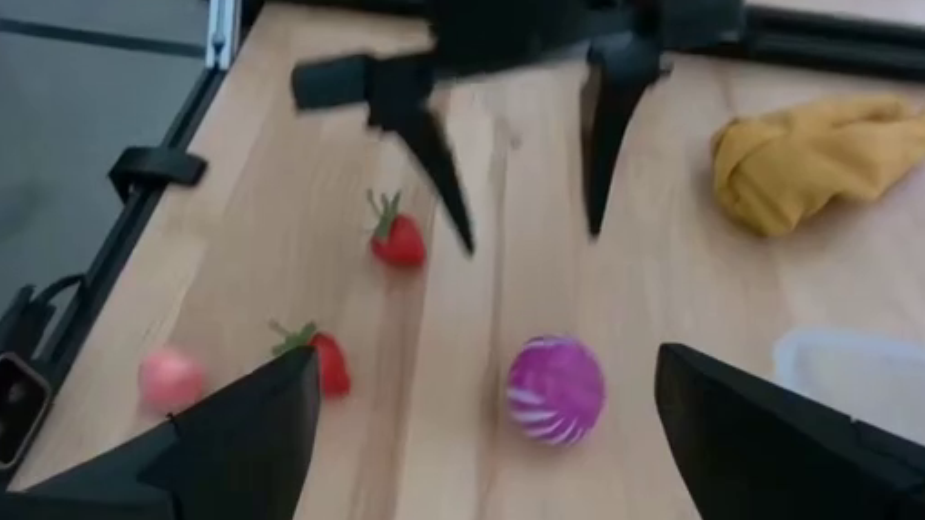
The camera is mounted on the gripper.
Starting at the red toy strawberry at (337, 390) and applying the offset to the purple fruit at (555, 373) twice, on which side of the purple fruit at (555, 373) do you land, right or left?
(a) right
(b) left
(a)
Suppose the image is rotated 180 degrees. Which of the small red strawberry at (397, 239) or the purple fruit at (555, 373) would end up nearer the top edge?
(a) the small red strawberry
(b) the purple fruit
(b)
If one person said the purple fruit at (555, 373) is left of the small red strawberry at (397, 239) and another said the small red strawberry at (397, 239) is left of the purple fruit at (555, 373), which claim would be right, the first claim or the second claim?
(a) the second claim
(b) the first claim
(a)
